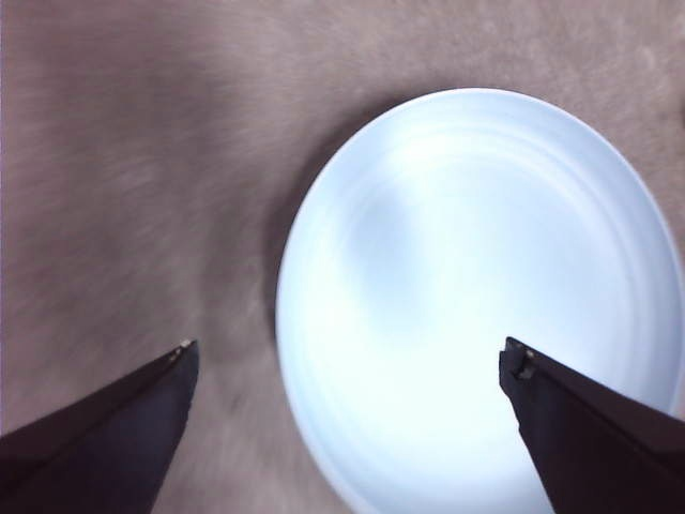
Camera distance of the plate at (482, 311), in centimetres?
24.2
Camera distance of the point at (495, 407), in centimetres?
23.7
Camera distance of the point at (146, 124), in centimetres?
21.7
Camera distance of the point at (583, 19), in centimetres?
28.7
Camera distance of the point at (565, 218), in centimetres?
25.8
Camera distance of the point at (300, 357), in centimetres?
21.4
